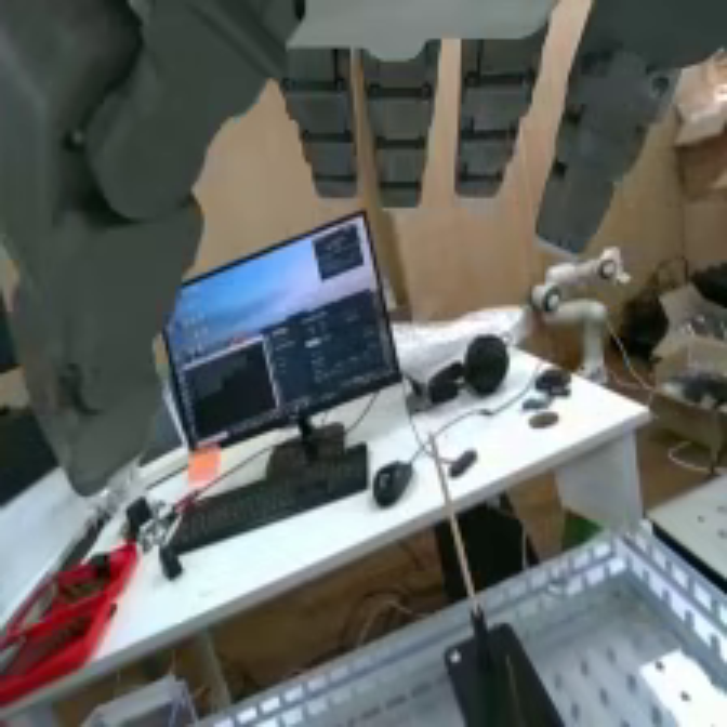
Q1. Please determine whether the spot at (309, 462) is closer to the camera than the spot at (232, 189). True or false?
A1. True

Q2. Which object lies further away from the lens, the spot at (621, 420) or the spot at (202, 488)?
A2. The spot at (202, 488)

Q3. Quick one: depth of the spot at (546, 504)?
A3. About 1.98m

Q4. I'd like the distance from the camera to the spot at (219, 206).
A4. About 2.59m

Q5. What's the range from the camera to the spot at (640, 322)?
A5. About 2.95m

